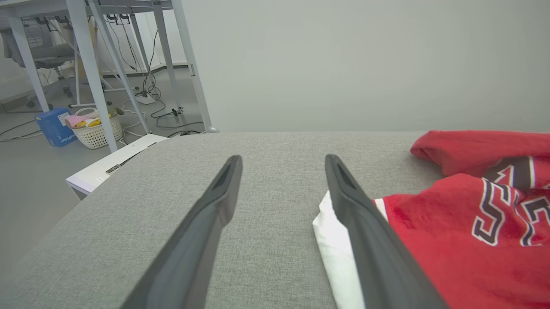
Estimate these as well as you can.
> How far off is the blue box from whoever took this picture, in centimeters?
117.3 centimetres
> Next: depth of the spot at pixel (163,80) minus depth of the spot at pixel (281,94). I need it in centimeters.
170.5 centimetres
> Where in the image can you see a white basket?
(96,129)
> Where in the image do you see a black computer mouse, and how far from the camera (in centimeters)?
no black computer mouse in this image
